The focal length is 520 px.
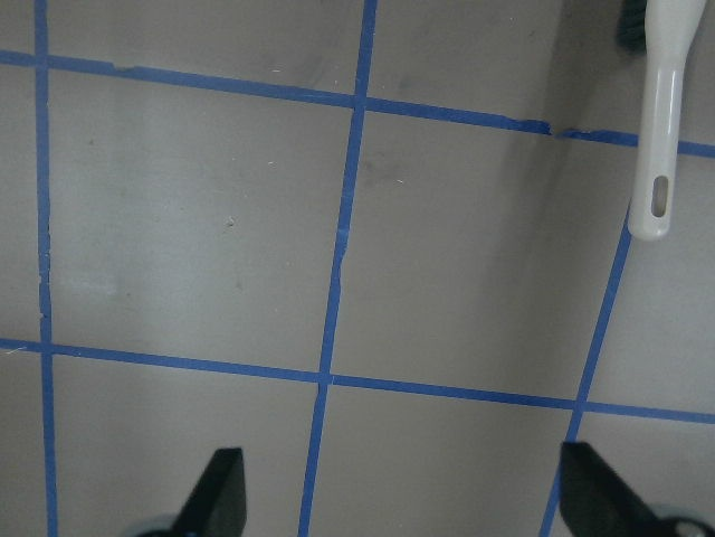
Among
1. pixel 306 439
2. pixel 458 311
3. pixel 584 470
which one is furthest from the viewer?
pixel 306 439

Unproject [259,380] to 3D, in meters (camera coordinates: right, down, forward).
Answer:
(-0.090, 0.100, 0.470)

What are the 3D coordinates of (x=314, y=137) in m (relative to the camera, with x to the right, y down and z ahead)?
(-0.035, -0.106, 0.412)

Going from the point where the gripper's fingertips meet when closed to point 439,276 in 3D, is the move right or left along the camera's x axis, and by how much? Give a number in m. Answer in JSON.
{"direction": "right", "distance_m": 0.057}

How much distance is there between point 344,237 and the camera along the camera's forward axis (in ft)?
1.427

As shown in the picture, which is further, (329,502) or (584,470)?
(329,502)

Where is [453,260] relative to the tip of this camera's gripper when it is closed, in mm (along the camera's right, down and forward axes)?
(68, -67, 282)

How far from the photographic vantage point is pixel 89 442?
1.590ft

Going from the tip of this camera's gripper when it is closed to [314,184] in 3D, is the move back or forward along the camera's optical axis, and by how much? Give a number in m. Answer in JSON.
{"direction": "forward", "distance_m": 0.262}

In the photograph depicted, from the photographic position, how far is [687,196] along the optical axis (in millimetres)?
431

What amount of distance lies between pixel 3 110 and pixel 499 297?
1.408 ft

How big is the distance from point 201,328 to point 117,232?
0.106m

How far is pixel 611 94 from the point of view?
40.7 centimetres

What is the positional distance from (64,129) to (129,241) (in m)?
0.099

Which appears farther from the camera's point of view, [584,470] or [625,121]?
[625,121]

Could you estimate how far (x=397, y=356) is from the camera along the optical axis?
0.466 metres

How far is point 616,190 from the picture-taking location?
1.406 feet

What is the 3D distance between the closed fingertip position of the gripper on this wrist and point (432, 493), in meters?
0.387

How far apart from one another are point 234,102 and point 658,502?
55.0 cm

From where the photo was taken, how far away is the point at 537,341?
465 mm

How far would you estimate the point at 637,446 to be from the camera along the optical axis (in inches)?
19.57

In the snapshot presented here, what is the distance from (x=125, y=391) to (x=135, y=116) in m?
0.241

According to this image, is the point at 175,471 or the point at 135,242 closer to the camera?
the point at 135,242

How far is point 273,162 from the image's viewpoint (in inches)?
16.41

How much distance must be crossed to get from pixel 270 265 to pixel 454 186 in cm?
16.7

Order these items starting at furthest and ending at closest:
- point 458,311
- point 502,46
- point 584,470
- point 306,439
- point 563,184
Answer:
point 306,439
point 458,311
point 563,184
point 502,46
point 584,470

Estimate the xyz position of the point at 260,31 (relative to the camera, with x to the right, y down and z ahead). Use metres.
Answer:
(-0.074, -0.180, 0.390)
